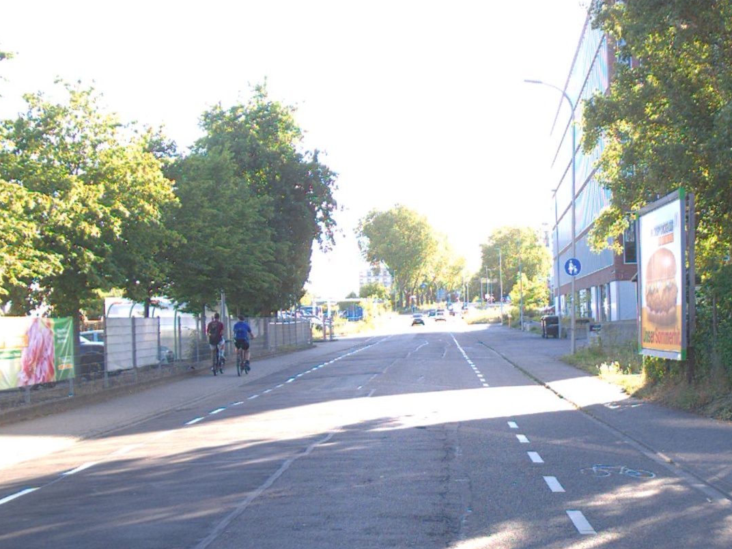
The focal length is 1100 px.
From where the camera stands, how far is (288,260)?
49105mm

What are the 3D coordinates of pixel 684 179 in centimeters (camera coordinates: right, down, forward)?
(581, -165, 1978)

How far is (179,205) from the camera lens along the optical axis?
33.4 meters

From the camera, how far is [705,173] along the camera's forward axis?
68.7 feet

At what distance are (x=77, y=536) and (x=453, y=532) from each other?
2.76 m

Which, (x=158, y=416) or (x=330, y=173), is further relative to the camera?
(x=330, y=173)

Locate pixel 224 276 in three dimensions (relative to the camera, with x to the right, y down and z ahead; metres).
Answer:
(-4.93, 0.09, 39.54)

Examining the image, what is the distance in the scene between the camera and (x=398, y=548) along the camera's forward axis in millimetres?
7232

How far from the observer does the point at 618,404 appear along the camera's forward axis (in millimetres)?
20857

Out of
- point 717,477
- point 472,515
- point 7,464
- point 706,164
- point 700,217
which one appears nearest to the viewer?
point 472,515

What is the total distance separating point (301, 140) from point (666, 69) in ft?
116

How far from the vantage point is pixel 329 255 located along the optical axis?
5720cm

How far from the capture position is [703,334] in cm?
1844

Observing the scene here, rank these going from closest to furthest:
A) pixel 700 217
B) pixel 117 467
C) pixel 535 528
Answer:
pixel 535 528
pixel 117 467
pixel 700 217

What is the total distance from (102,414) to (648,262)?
37.8 feet

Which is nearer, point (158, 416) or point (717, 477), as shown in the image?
point (717, 477)

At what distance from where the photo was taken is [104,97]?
2634 cm

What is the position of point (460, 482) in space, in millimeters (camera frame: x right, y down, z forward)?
(900, 1893, 10457)

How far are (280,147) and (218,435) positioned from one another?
39.1 meters

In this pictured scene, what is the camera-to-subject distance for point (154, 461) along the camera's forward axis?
13192 mm

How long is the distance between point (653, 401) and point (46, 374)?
39.2 ft

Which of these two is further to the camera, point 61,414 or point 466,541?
point 61,414

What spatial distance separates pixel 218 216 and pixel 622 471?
29990mm
